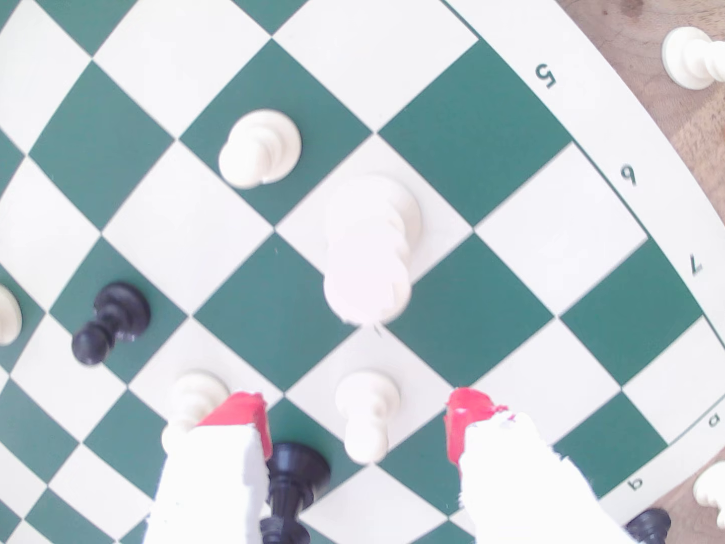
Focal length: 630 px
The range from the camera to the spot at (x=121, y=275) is 6.6 inches.
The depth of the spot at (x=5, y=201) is 6.3 inches.
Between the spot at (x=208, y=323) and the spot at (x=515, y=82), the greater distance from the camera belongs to the spot at (x=208, y=323).
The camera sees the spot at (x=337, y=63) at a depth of 5.7 inches.
